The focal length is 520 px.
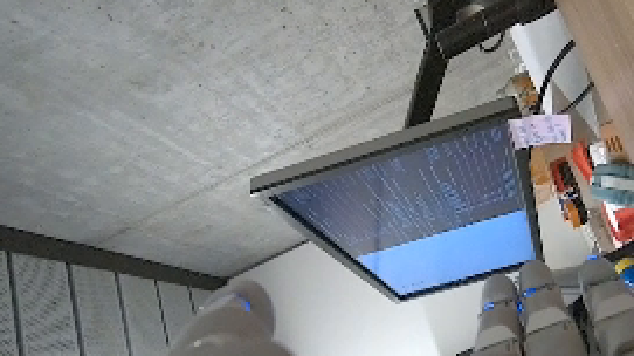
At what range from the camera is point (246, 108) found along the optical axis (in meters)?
1.68

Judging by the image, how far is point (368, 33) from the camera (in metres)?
1.51

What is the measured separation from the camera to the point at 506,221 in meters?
0.88

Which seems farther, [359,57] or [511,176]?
[359,57]

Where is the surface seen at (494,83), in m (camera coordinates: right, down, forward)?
(0.681, -0.335, 1.915)

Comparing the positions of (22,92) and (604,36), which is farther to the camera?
(22,92)

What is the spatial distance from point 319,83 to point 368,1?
0.32 meters

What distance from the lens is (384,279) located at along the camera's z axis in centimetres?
105.6

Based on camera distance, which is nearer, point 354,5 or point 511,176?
point 511,176

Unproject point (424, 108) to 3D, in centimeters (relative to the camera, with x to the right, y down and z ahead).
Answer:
(19.9, -11.5, 93.6)

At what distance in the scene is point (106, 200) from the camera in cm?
192.6

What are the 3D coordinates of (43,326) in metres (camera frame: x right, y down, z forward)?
(-0.818, 0.441, 1.858)

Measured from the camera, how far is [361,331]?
239.7cm

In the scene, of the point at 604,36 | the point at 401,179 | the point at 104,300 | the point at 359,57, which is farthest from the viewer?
the point at 104,300

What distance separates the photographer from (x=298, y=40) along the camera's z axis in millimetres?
1485

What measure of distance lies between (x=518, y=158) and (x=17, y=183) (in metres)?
1.51

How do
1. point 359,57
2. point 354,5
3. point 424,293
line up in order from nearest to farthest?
point 424,293
point 354,5
point 359,57

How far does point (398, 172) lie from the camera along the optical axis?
0.72 meters

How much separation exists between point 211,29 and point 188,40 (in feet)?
0.21

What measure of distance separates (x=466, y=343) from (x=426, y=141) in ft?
5.93

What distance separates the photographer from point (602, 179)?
23.55 inches

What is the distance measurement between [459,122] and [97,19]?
0.94m

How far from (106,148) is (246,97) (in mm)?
419
